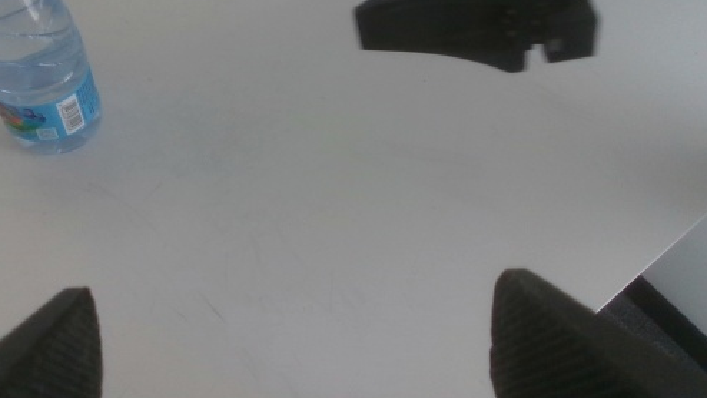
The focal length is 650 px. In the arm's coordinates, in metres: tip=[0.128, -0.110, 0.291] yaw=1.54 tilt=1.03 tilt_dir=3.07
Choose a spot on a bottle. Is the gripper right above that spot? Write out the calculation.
Bottle: pixel (20, 29)
Where the gripper would land: below the picture
Gap right in the picture ~ -0.136 m
Gap up in the picture ~ 0.230 m
Picture right, in the arm's axes = (cos(yaw), sin(yaw)) = (cos(1.54), sin(1.54)) = (0.031, 1.000)
Picture up, in the arm's axes = (-sin(yaw), cos(yaw)) = (-1.000, 0.031)
Move = gap right * picture right + gap up * picture up = -0.136 * (0.031, 1.000) + 0.230 * (-1.000, 0.031) = (-0.234, -0.129) m
Target = tip + move = (0.128, -0.110) + (-0.234, -0.129) = (-0.106, -0.239) m
Distance to move = sqrt((-0.234)**2 + (-0.129)**2) = 0.267 m
Lined up (within 0.02 m)? 0.267 >= 0.02, so no
